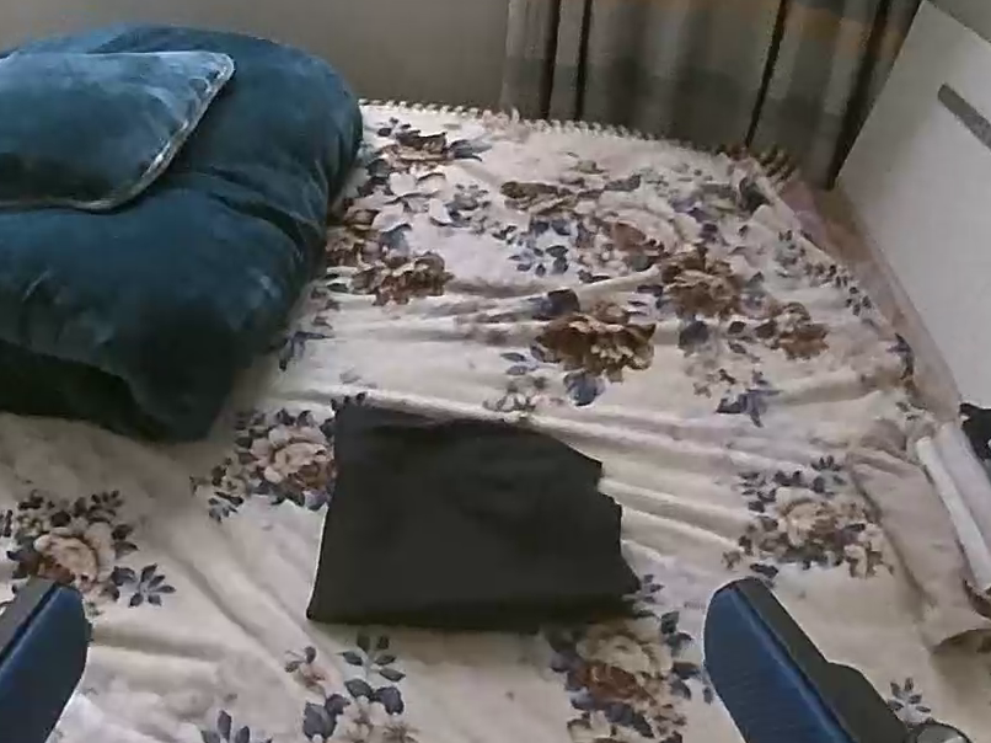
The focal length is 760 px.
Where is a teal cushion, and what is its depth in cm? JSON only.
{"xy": [41, 124], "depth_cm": 94.6}
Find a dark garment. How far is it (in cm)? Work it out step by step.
Pixel: (450, 524)
Endpoints: (329, 510), (620, 549)
Apparent size = √((620 - 329)² + (549 - 510)²) = 294 px
True size ≈ 30.9 cm
Distance = focal length × true size / apparent size = 760 × 30.9 / 294 = 79.9 cm
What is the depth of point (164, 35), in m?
1.223
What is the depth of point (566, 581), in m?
0.724
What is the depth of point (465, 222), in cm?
119.1
